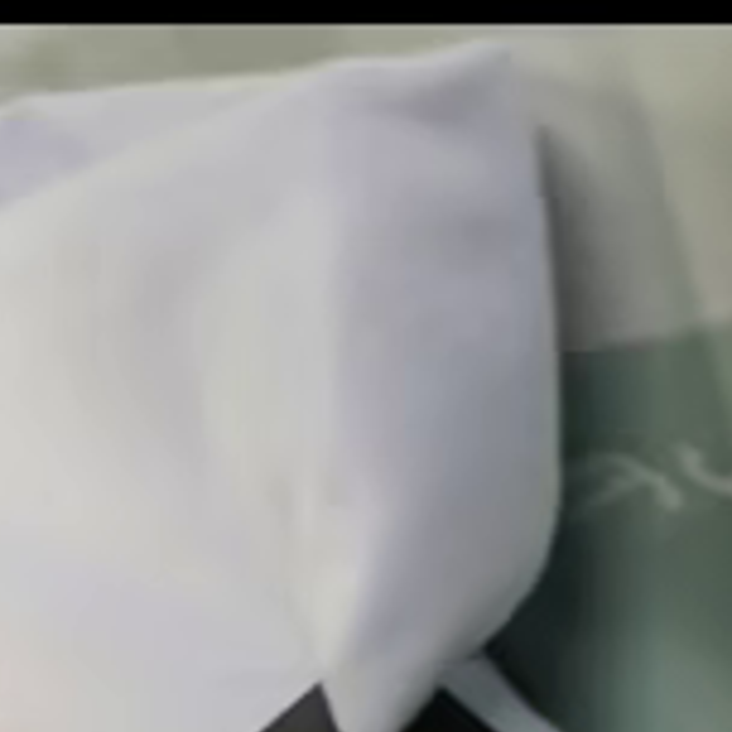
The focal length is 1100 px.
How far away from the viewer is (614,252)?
141 mm

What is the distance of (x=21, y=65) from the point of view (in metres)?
0.226

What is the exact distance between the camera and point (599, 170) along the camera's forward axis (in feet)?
0.459

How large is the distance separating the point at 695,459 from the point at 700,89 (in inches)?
1.75

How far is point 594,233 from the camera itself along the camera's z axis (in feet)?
0.469

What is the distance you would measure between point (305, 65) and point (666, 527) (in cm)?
8.8

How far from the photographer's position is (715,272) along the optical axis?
0.427ft

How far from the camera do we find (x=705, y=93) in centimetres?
12.5

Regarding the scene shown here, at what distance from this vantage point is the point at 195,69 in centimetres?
19.6

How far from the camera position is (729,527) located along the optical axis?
13.8 cm

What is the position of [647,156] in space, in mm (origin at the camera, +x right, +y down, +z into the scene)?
(33, -24, 133)

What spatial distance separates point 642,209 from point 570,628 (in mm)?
64

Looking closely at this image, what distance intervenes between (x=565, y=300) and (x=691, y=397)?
0.074 feet

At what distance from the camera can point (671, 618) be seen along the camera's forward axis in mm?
148

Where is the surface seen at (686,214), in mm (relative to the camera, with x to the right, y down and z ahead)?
(37, -17, 131)

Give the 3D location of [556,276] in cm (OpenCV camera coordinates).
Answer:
(2.6, -1.2, 15.1)

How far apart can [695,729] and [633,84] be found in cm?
8.6
